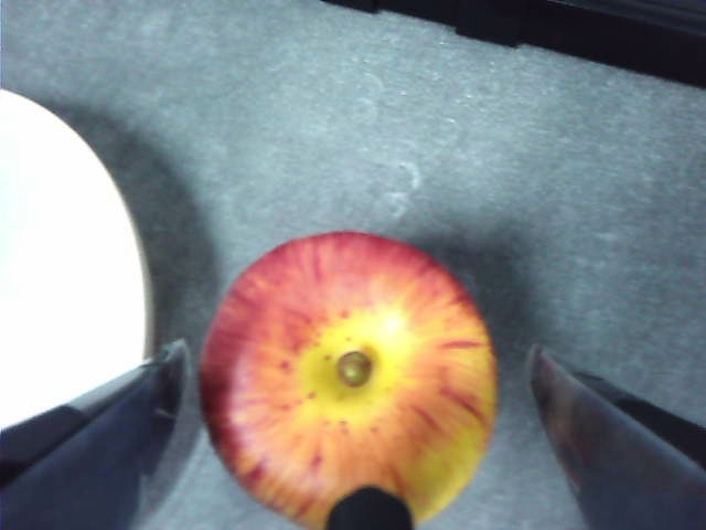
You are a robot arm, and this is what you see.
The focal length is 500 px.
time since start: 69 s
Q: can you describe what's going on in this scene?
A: a red and yellow apple sits on a grey surface, seen from above with dark, blurry gripper parts on either side of it. part of a round white object shows at the left, and there's a black edge along the top right.
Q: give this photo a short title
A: fruit in the gripper's view
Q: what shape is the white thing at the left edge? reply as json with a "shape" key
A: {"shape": "round"}
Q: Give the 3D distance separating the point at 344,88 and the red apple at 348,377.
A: About 12.9cm.
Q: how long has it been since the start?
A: 69 seconds
